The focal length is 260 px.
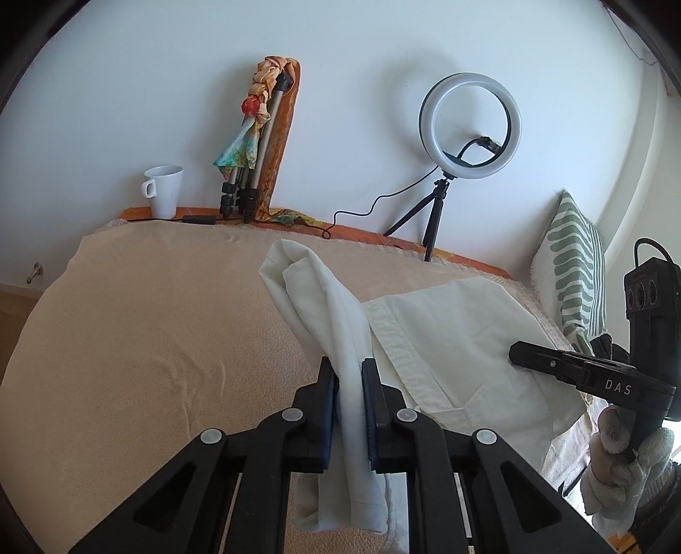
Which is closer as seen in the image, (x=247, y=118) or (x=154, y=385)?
(x=154, y=385)

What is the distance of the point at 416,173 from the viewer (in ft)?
1.822

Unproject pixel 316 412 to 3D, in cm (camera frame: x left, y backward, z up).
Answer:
(0.9, -7.8, -3.8)

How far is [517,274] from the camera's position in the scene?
2.957ft

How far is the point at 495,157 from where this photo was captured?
479 millimetres

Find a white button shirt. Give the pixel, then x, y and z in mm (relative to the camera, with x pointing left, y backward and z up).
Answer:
(460, 323), at (-98, -206, -24)

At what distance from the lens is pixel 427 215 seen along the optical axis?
0.638 meters

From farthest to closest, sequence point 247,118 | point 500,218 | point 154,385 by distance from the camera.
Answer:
point 500,218, point 247,118, point 154,385

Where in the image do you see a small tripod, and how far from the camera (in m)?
[470,124], 0.476 m

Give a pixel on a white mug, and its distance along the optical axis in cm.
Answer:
(164, 189), 37.0 cm

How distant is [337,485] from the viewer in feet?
0.262

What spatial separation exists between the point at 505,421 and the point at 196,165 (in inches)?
24.33

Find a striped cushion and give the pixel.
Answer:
(572,281)

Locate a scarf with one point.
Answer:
(255, 141)

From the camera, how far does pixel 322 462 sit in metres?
0.063

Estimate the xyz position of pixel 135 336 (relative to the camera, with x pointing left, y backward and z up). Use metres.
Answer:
(0.231, -0.219, -0.046)

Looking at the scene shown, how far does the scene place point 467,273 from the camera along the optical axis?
62.7cm

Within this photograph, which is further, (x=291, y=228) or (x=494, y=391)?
(x=291, y=228)

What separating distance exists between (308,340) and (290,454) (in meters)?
0.069

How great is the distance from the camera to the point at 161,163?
1.292ft

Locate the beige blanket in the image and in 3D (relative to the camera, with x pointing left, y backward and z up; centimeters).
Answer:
(149,341), at (21.3, -22.3, -5.0)

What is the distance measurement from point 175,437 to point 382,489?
19.0 centimetres

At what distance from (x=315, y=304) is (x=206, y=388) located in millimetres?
165
